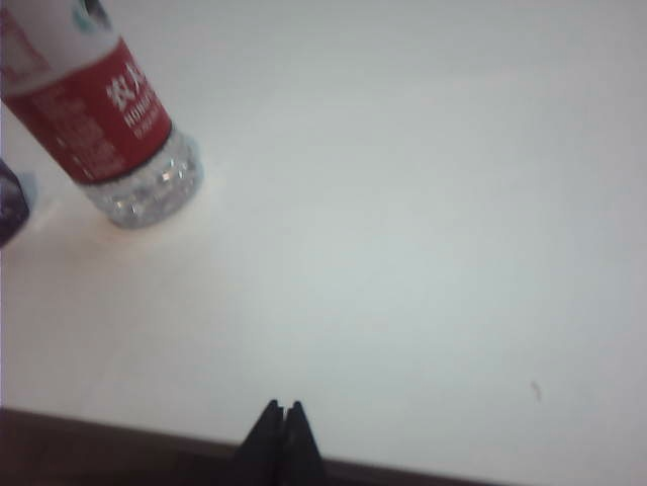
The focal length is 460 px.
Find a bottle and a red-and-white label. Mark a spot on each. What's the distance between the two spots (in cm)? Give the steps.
Bottle: pixel (75, 86), depth: about 17.5 cm
Red-and-white label: pixel (95, 115), depth: about 18.6 cm
Difference in the image plane: about 0.8 cm
Depth difference = 18.6 - 17.5 = 1.1 cm
Straight-line distance = sqrt(difference in the image plane^2 + depth difference^2) = sqrt(0.8^2 + 1.1^2) = 1.4 cm
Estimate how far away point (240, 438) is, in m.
0.173
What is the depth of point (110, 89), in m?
0.184
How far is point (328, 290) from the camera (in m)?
0.204
